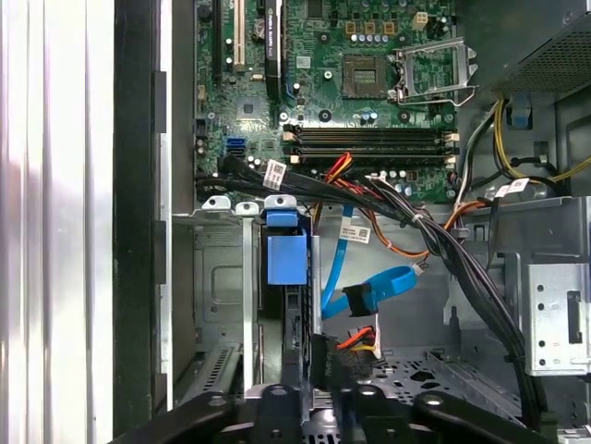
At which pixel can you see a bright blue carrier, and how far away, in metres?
[283, 251], 0.198 metres

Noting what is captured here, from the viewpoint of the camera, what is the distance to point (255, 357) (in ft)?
0.652

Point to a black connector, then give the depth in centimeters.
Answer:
(324, 360), 16.4 centimeters

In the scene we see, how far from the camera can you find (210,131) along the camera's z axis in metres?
0.337

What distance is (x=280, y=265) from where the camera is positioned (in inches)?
7.79

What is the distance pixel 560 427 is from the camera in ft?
0.696

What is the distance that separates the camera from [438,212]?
350mm

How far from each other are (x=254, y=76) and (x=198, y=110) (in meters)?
0.061

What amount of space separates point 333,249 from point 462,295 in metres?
0.118

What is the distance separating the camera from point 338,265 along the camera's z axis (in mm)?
297

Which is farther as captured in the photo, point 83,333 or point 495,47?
point 83,333

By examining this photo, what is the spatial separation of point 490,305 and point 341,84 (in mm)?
230

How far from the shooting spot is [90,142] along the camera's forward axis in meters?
0.353

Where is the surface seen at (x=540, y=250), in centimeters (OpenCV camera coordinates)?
(16.1, 1.6, 23.7)

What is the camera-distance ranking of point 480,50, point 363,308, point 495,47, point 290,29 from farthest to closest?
point 290,29 → point 480,50 → point 495,47 → point 363,308

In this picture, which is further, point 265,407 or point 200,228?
point 200,228

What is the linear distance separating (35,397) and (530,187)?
1.524ft

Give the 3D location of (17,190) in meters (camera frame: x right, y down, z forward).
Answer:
(-0.265, -0.034, 0.348)

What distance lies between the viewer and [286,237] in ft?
0.652
